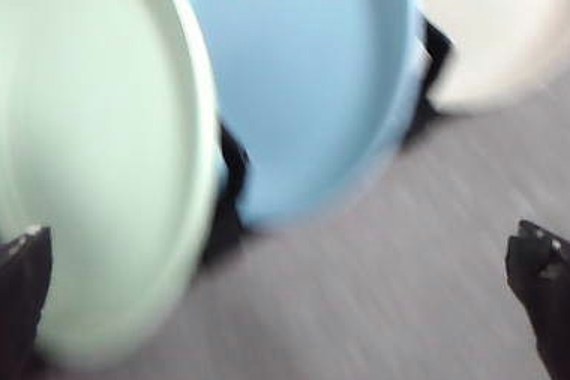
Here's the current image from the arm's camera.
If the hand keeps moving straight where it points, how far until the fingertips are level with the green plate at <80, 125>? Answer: 8.6 in.
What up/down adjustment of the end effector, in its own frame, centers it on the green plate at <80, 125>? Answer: Down 2.4 in.
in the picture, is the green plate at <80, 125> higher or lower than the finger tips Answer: Higher.
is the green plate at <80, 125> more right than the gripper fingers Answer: No.
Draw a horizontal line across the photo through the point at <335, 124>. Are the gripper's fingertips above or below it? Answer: Below.
